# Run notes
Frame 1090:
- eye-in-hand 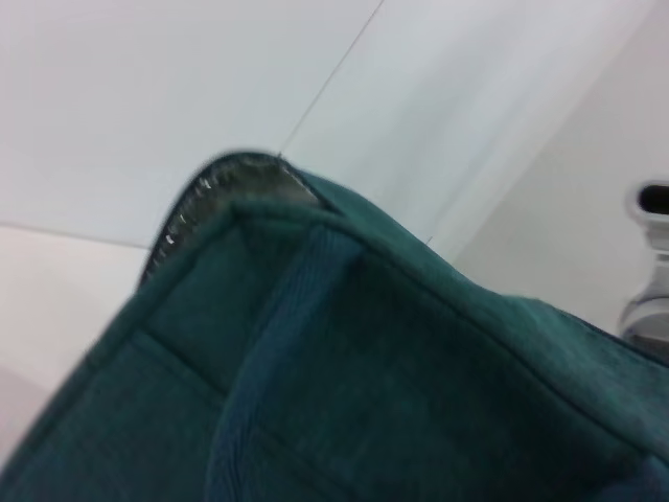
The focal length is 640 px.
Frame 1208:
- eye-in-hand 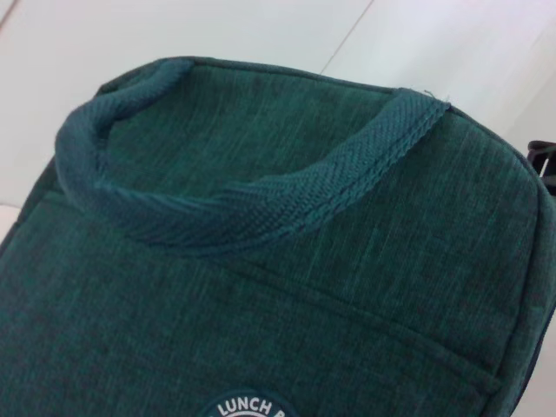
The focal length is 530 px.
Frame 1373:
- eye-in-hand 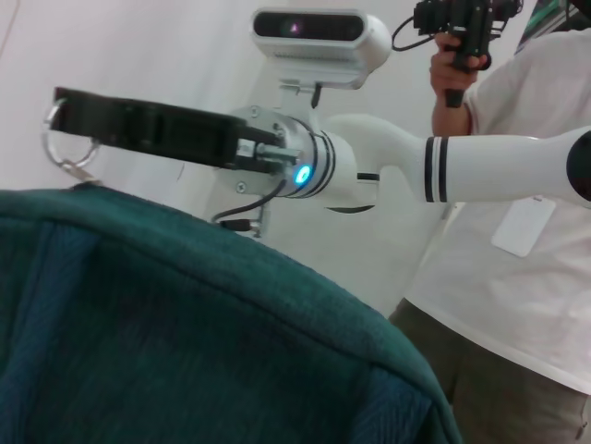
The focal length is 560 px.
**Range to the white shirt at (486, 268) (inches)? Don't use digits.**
Thirty-eight inches

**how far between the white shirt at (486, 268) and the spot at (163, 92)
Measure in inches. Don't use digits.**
Twenty-six inches

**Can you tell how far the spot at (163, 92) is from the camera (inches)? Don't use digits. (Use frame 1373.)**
Forty-one inches

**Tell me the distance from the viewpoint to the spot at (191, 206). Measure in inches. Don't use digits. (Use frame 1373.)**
Sixty-two inches

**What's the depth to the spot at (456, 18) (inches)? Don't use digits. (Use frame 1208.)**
Thirty-four inches

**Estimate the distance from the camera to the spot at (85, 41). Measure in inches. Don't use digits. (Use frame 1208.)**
Seventeen inches

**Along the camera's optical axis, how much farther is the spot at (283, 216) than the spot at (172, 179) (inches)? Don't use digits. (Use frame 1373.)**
Seventeen inches

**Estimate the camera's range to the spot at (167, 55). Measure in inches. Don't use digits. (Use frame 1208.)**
Nineteen inches

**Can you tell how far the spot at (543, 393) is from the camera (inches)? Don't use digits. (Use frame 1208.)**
Sixty-one inches

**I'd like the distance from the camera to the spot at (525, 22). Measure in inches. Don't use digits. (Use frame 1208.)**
Forty-four inches

